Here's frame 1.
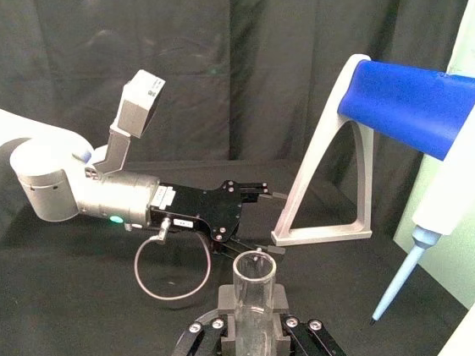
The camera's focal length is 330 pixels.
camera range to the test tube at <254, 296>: 13.0 centimeters.
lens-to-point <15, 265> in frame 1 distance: 42.4 centimeters.
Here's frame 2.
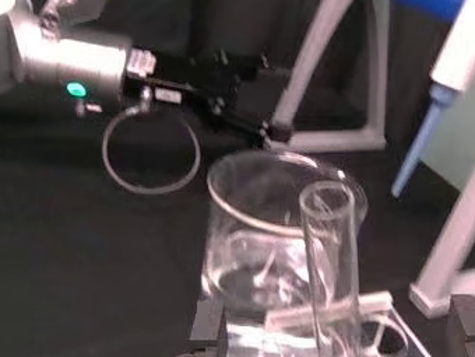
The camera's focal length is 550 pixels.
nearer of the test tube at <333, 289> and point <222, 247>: The test tube at <333, 289>.
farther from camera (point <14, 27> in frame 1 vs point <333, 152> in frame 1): Point <333, 152> in frame 1.
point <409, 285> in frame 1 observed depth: 45.0 centimeters.
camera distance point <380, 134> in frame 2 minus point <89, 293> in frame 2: 28.8 centimeters.
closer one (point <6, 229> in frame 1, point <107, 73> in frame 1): Point <6, 229> in frame 1.
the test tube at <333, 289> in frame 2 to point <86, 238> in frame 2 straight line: 31.3 centimeters.
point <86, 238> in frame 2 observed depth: 46.1 centimeters.
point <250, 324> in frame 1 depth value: 13.4 centimeters.
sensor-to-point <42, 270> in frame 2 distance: 42.3 centimeters.
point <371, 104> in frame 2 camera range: 67.9 centimeters.
